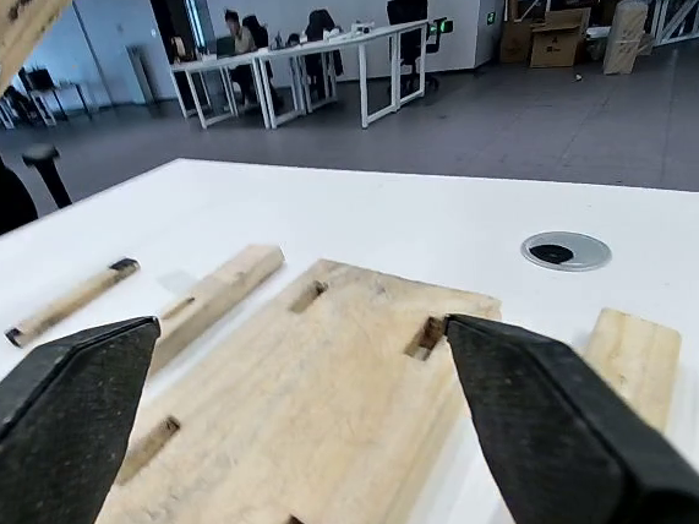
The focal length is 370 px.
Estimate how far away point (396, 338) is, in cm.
21.5
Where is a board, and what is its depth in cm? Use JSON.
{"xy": [284, 460], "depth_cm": 16.6}
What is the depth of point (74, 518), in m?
0.065
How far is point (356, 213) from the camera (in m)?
0.412
